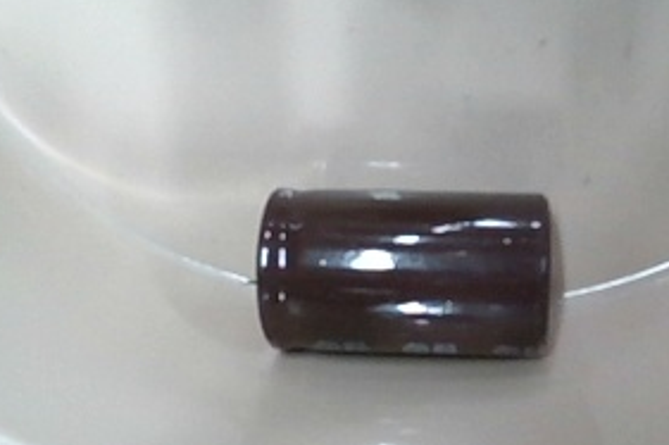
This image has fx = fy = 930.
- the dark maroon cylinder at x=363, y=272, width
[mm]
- About 28 mm
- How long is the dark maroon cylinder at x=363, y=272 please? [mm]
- About 51 mm
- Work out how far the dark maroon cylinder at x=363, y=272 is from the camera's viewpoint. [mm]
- About 159 mm
